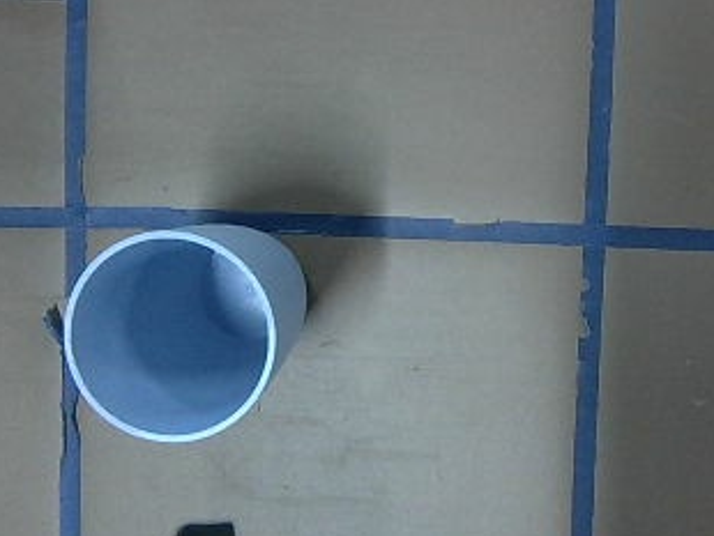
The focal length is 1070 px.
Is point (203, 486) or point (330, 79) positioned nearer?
point (330, 79)

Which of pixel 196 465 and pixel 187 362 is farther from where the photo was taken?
pixel 196 465

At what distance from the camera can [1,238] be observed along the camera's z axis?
1.699ft

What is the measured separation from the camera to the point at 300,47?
0.48 m

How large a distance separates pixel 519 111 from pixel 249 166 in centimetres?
12.6

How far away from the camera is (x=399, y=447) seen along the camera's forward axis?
50.2 centimetres

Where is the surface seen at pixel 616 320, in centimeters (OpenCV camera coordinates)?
(11.7, 2.4, 47.6)

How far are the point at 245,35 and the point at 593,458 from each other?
0.25 metres

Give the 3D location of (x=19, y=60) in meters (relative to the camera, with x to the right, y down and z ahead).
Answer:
(-0.155, -0.096, 0.503)

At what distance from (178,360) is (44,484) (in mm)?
111

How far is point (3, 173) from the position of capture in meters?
0.51

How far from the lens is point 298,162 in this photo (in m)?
0.49

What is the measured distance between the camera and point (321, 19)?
1.564ft

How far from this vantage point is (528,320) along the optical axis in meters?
0.48

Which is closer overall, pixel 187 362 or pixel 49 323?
pixel 187 362

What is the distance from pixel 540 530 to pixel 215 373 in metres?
0.16

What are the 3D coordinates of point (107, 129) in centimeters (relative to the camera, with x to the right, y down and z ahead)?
(-11.4, -6.4, 50.2)

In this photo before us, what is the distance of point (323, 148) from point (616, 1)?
147mm

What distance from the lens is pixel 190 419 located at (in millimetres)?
425

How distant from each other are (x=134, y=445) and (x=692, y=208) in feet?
0.92

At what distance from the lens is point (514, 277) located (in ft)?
1.58
